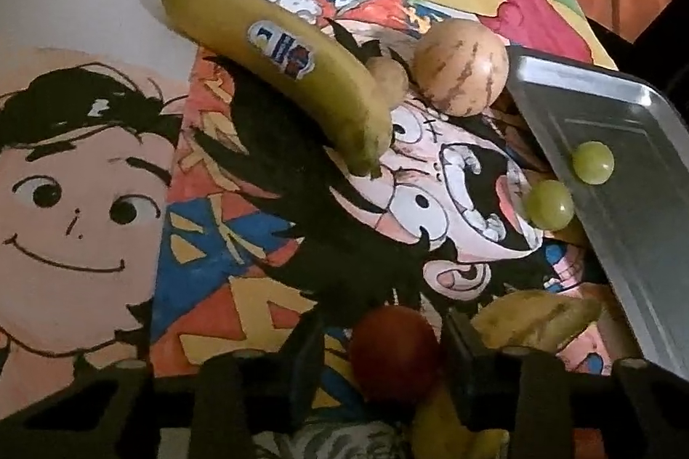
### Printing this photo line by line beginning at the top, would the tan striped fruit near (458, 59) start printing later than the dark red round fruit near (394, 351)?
no

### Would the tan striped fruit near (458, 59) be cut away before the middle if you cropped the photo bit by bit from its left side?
no

